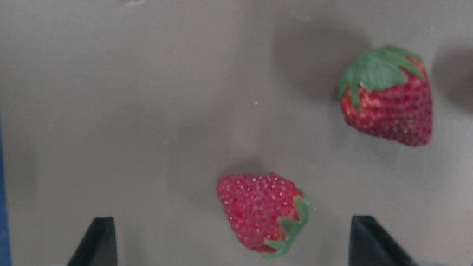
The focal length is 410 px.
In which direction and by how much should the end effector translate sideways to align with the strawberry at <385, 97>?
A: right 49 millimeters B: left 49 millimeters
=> A
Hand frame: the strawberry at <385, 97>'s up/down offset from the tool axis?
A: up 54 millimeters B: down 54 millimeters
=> A
